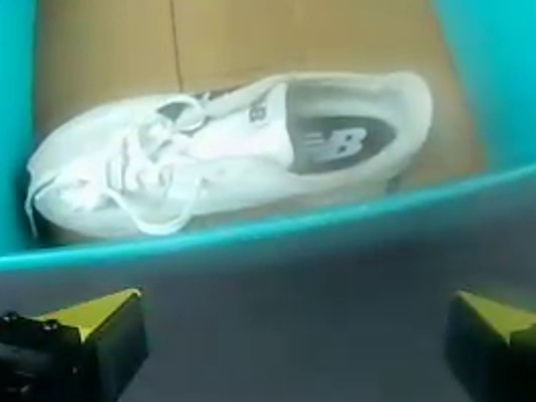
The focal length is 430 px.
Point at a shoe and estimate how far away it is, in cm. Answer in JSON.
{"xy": [225, 150], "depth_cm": 24.1}
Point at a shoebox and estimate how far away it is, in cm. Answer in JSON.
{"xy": [278, 231], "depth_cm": 18.7}
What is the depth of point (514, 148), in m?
0.325
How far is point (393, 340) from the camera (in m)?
0.325
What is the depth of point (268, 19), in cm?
37.8
